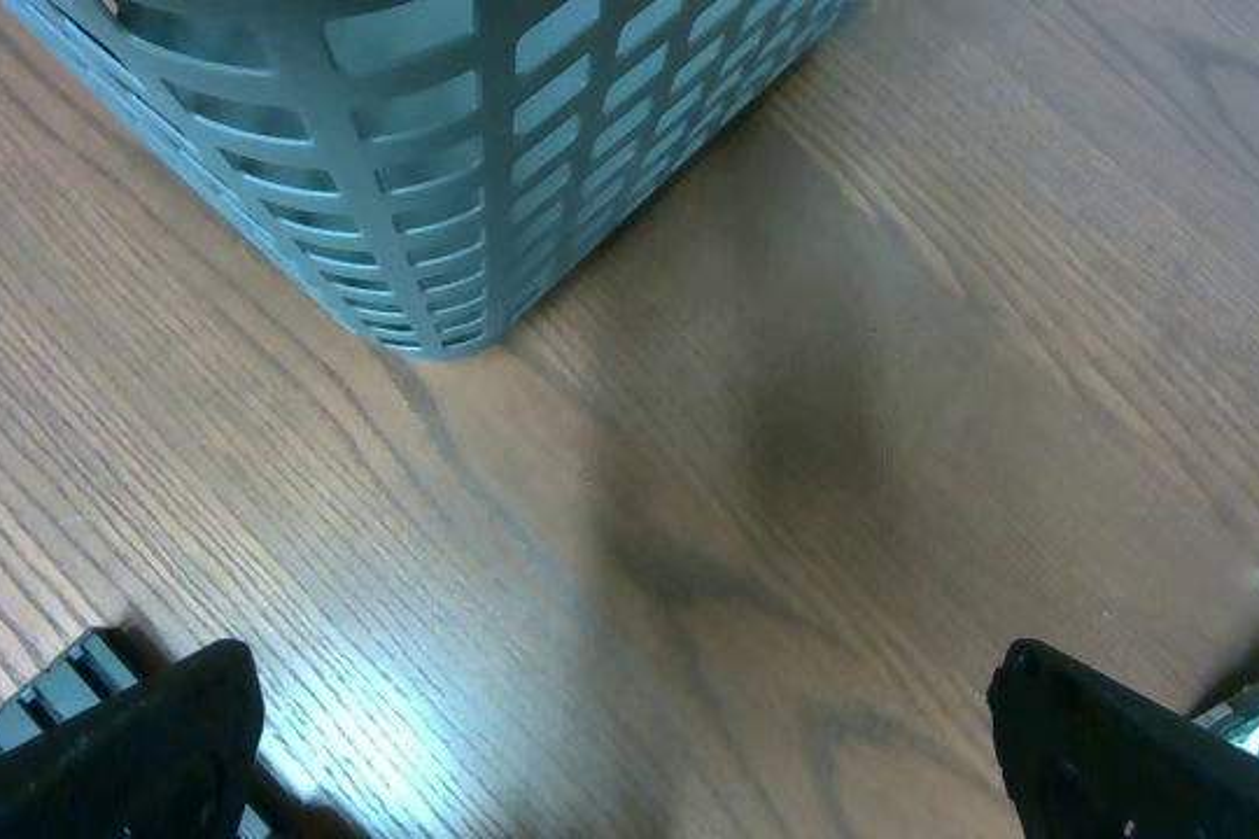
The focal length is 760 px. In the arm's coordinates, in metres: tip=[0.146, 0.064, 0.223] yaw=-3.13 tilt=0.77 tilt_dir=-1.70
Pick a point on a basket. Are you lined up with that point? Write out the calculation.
Basket: pixel (425, 140)
Where the gripper would land if lowered straight down: (542, 668)
Offset right in the image ~ -0.038 m
Offset up in the image ~ 0.114 m
Image right, in the arm's axes = (cos(yaw), sin(yaw)) = (cos(-3.13), sin(-3.13)) = (-1.000, -0.012)
Image up, in the arm's axes = (-sin(yaw), cos(yaw)) = (0.012, -1.000)
Move = offset right * image right + offset up * image up = -0.038 * (-1.000, -0.012) + 0.114 * (0.012, -1.000) = (0.039, -0.114) m
Target = tip + move = (0.146, 0.064) + (0.039, -0.114) = (0.185, -0.050) m
Length of the move = sqrt(0.039**2 + (-0.114)**2) = 0.120 m
Lined up (within 0.02 m)? 0.120 >= 0.02, so no
